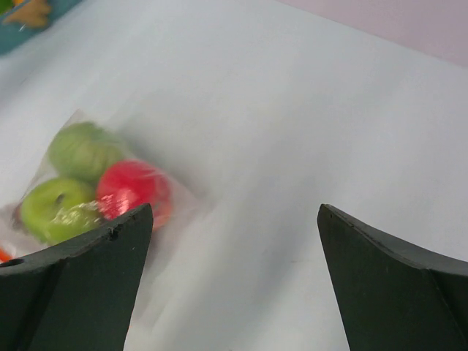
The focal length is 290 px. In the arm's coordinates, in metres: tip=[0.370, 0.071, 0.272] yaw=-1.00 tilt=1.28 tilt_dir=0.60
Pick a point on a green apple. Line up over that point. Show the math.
Green apple: at (59, 211)
Where the gripper would land: (255, 256)
Error right in the picture ≈ -0.207 m
Error up in the picture ≈ 0.035 m
Picture right, in the arm's axes = (cos(yaw), sin(yaw)) = (cos(-1.00), sin(-1.00)) = (0.540, -0.841)
Picture up, in the arm's axes = (-sin(yaw), cos(yaw)) = (0.841, 0.540)
Move = error right × picture right + error up × picture up = -0.207 × (0.540, -0.841) + 0.035 × (0.841, 0.540) = (-0.082, 0.193) m
Target = tip + move = (0.370, 0.071) + (-0.082, 0.193) = (0.288, 0.264) m
Length of the move = √((-0.082)² + 0.193²) = 0.210 m
Already lined up (within 0.02 m)? 0.210 ≥ 0.02, so no
